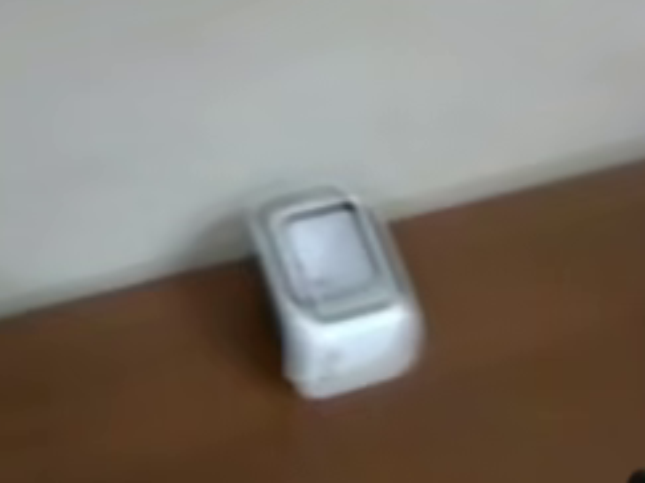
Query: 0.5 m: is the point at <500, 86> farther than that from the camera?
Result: Yes
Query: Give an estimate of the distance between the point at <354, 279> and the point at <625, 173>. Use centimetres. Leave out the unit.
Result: 35.3
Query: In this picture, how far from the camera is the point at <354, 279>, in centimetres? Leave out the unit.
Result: 62.8
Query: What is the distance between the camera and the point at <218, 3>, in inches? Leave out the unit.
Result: 20.5
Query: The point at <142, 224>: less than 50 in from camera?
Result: Yes
